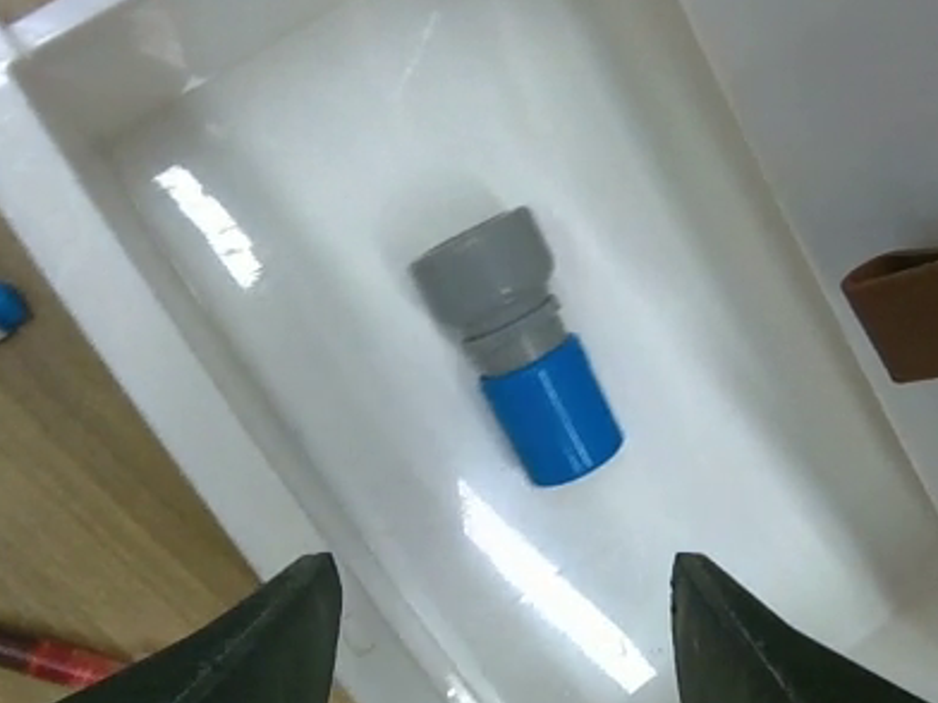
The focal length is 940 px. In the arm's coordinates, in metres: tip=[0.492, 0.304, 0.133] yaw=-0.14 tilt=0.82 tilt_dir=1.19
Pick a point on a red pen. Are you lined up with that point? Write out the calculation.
Red pen: pixel (51, 661)
Where the gripper would land if lowered straight down: (417, 493)
Error right in the image ~ -0.092 m
Error up in the image ~ -0.038 m
Image right, in the arm's axes = (cos(yaw), sin(yaw)) = (cos(-0.14), sin(-0.14)) = (0.990, -0.140)
Image up, in the arm's axes = (-sin(yaw), cos(yaw)) = (0.140, 0.990)
Move = error right * image right + error up * image up = -0.092 * (0.990, -0.140) + (-0.038) * (0.140, 0.990) = (-0.096, -0.025) m
Target = tip + move = (0.492, 0.304) + (-0.096, -0.025) = (0.396, 0.279) m
Distance to move = sqrt((-0.096)**2 + (-0.025)**2) = 0.099 m
Lined up (within 0.02 m)? 0.099 >= 0.02, so no
